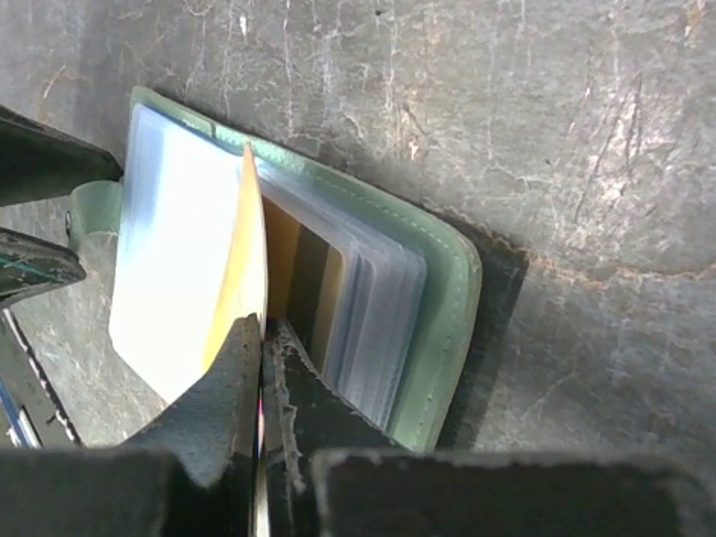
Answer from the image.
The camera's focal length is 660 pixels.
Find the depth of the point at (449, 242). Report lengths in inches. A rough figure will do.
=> 5
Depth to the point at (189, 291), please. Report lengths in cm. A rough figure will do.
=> 20
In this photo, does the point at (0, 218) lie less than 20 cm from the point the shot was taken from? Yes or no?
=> No
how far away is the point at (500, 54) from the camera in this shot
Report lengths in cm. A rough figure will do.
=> 13
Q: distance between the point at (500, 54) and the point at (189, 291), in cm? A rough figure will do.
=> 12
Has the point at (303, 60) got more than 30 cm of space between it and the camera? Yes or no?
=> No
